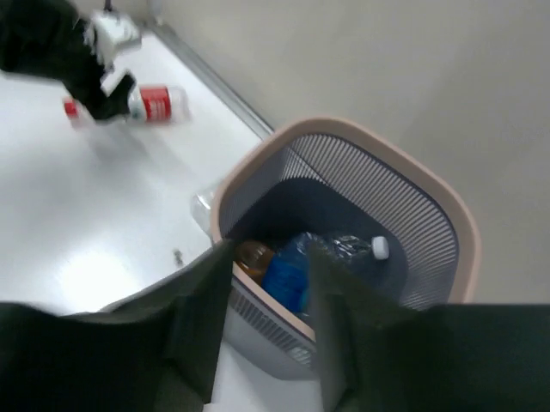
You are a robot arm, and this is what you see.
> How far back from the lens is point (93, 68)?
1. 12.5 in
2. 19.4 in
2.
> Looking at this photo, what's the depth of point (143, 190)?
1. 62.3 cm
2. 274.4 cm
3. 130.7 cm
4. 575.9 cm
1.
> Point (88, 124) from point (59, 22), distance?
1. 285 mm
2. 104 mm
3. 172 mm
1.
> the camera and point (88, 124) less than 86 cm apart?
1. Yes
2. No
1.
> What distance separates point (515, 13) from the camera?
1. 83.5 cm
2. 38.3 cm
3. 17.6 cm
2.
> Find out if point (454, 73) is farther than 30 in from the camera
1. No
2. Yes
1.
